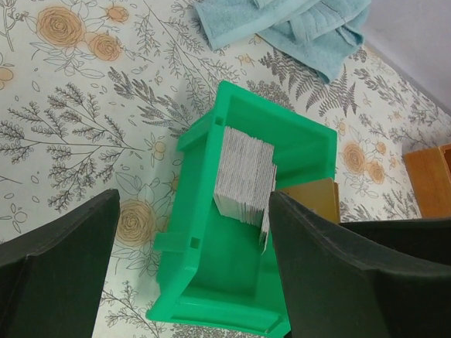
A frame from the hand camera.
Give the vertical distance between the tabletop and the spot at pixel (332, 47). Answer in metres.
0.017
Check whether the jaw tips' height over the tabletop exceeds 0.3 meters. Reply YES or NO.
NO.
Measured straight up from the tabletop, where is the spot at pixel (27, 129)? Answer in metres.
0.000
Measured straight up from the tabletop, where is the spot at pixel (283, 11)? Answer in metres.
0.040
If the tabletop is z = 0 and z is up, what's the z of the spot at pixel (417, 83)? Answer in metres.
0.000
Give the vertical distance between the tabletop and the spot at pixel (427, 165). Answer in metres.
0.028
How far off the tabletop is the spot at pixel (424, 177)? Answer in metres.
0.020
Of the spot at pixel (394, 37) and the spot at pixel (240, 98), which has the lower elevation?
spot at pixel (394, 37)
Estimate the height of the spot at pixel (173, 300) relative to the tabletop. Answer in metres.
0.047
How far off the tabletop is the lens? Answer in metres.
0.280
